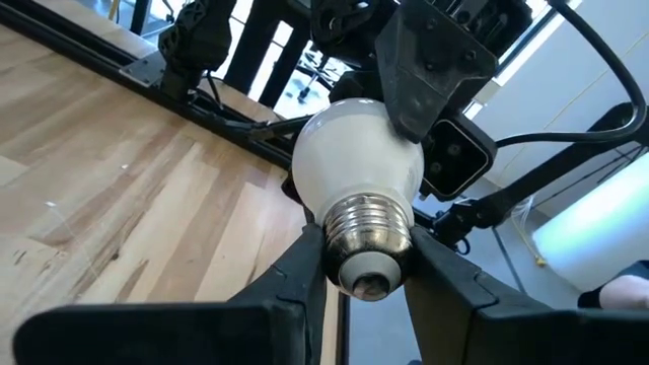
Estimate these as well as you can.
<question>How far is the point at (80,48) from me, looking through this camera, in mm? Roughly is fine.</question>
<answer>It's roughly 530 mm from the lens.</answer>
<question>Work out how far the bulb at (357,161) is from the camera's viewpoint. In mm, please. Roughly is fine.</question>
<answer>Estimated at 118 mm.</answer>
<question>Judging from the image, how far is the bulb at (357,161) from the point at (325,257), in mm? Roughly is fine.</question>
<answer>Somewhere around 41 mm.</answer>
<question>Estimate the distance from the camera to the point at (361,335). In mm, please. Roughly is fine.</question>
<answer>Around 450 mm.</answer>
